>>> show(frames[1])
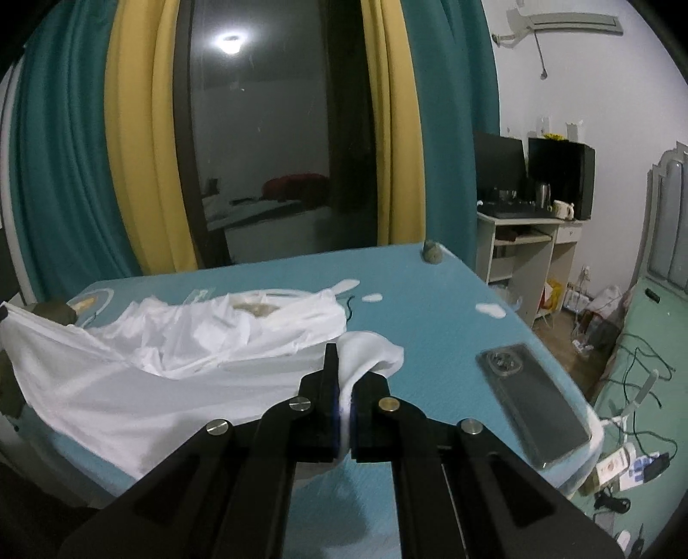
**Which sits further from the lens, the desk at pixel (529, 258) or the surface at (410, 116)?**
The desk at pixel (529, 258).

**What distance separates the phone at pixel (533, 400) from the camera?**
20.5 cm.

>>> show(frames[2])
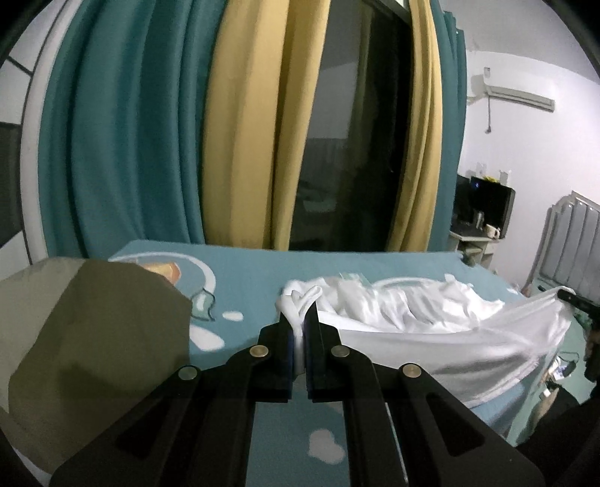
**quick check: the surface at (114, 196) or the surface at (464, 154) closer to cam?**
The surface at (114, 196).

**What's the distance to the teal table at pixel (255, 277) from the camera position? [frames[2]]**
50.2 cm.

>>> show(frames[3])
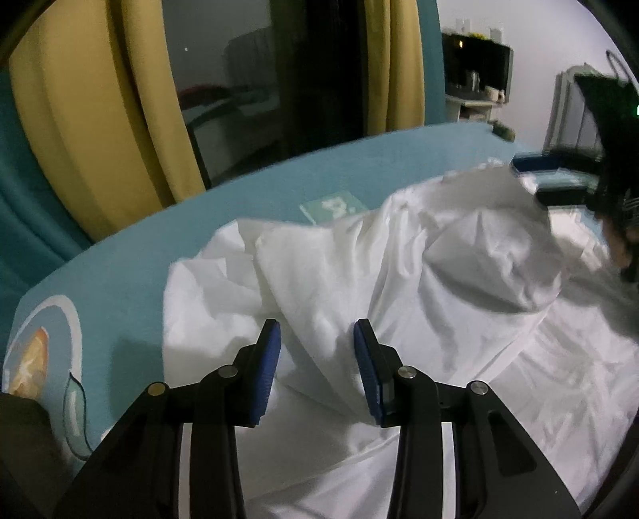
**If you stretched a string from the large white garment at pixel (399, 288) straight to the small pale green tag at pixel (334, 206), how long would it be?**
14.9 cm.

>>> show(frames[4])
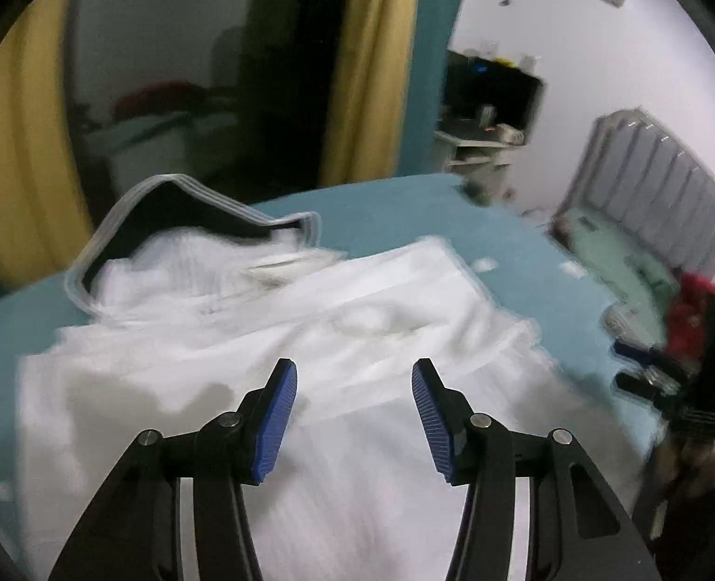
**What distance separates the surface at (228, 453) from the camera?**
6.2 cm.

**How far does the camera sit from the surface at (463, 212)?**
43.5 cm.

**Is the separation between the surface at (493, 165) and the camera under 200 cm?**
Yes.

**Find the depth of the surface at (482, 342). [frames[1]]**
30.2 cm.

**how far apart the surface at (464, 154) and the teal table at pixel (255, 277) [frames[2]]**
230.9 cm.

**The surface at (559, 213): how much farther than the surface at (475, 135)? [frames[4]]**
46.4 cm.

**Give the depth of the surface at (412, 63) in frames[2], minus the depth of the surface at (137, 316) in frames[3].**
67.3 cm.

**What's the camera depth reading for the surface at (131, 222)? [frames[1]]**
63.8 cm.

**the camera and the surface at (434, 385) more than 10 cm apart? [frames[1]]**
Yes.

